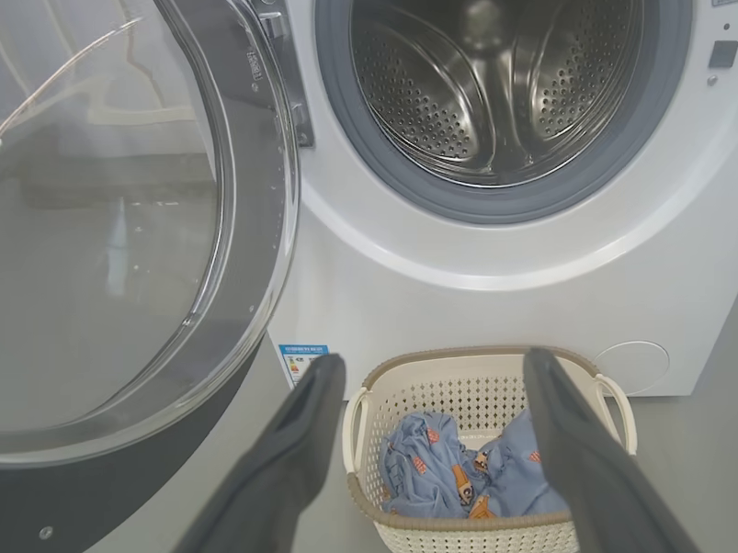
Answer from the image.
**From this vantage point, how far off is the spot at pixel 75,519, in m?**
0.297

**Which one is closer to the lens, the spot at pixel 458,375 or the spot at pixel 265,17, in this image?**
spot at pixel 265,17

**In three-dimensional space, how far apart are the spot at pixel 62,482 and the spot at pixel 75,519, in m?**
0.025

**If I'm looking through this camera, how far away is the spot at pixel 662,293, in m?**
0.480

**Say the depth of the spot at pixel 136,406. Use m.**
0.255

**Depth reading at the spot at pixel 188,440, in m?**
0.374

**What's the distance from my viewpoint to the spot at pixel 62,482, in m?**
0.294

